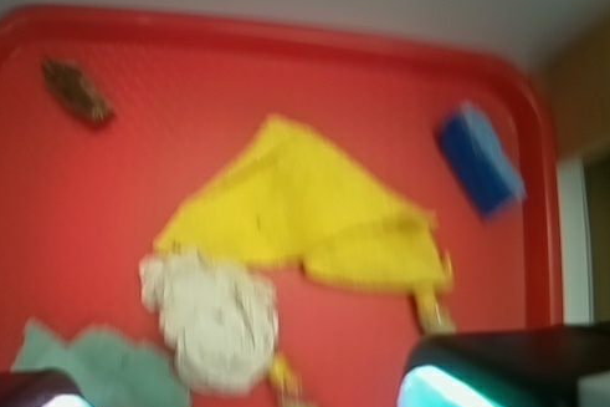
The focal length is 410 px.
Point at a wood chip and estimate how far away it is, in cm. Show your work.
Position in the image: (78, 91)
Edges: (62, 102), (89, 79)
Span in pixels = √((89 − 62)² + (102 − 79)²) = 35 px
Actual span ≈ 2.3 cm
Distance = focal length × actual span / span in pixels = 410 × 2.3 / 35 = 26.9 cm
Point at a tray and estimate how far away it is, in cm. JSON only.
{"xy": [26, 239], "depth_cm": 25.5}
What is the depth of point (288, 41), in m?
0.28
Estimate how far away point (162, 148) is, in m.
0.27
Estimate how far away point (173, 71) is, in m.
0.28
